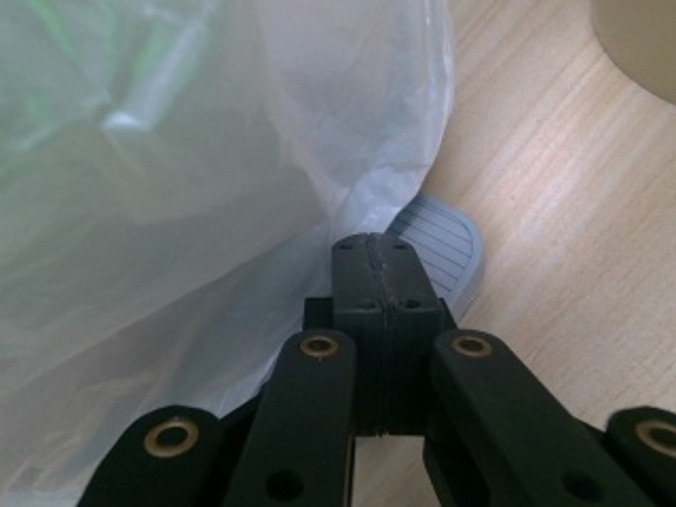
- how far away is pixel column 193, row 201 from the camera in this shot
In centimetres, please.
- ~5.4 centimetres.
- How much further from the camera does the grey ribbed pedal at pixel column 448, row 241 appear to be than pixel column 94, row 387 (centimetres)?
- ~4.2 centimetres.
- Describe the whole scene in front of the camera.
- A black gripper with brass-coloured rings at its joints reaches in from the bottom, with its jaws closed. A translucent plastic bag fills the left side, partly covering a grey ribbed piece that looks like a pedal. The surface beneath has a light wood grain, and part of a beige rounded object shows in the top right corner.
- Measure the straight-line distance from pixel column 284, row 286 to the grey ribbed pedal at pixel column 448, row 241. In centimetres, please.
- ~4.9 centimetres.
- Compute the depth of pixel column 36, row 377 in camera coordinates. In centimetres, please.
- ~6.3 centimetres.
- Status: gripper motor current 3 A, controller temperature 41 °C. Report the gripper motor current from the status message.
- The gripper motor current is 3 A.
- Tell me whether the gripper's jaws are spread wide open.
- No, the gripper's jaws are closed together.
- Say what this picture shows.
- The picture shows a closed black gripper beside a translucent plastic bag and a grey ribbed piece on a light wood-grain surface.
